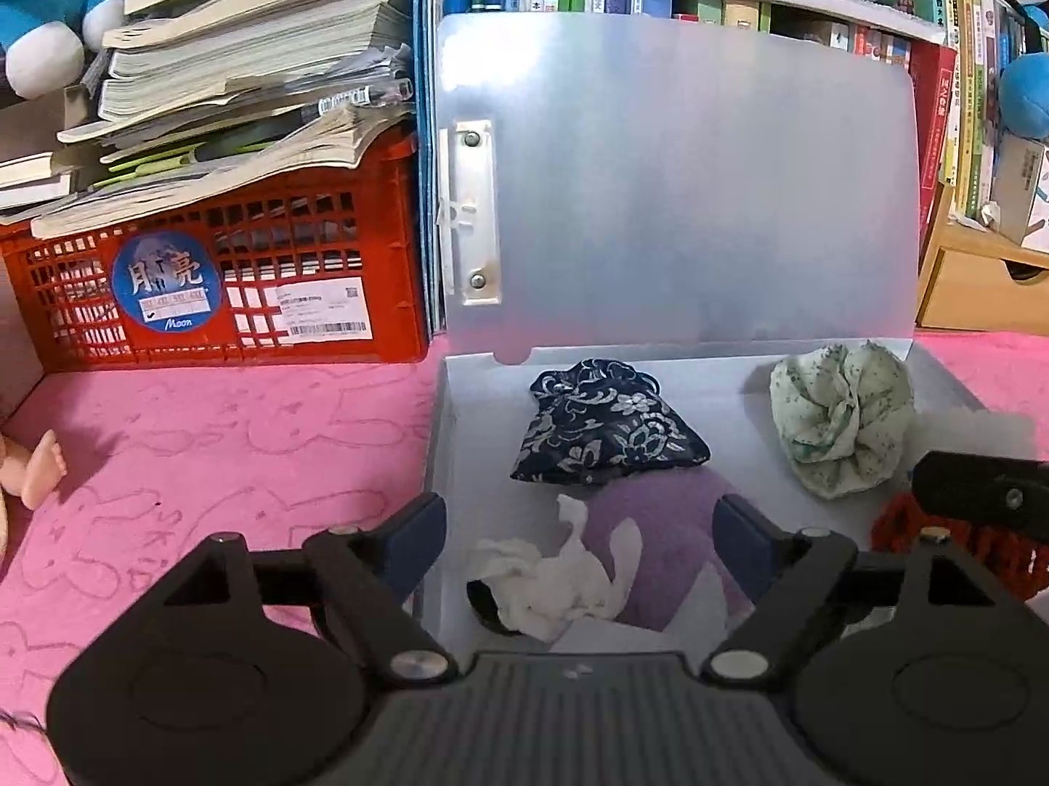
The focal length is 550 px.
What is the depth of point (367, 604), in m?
0.072
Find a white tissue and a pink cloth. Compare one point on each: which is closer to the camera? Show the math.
White tissue: pixel (543, 594), depth: about 16.5 cm
Pink cloth: pixel (268, 453), depth: about 25.4 cm
Comparison: 16.5 < 25.4
Closer: white tissue
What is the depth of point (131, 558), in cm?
18.4
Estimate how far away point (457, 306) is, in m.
0.279
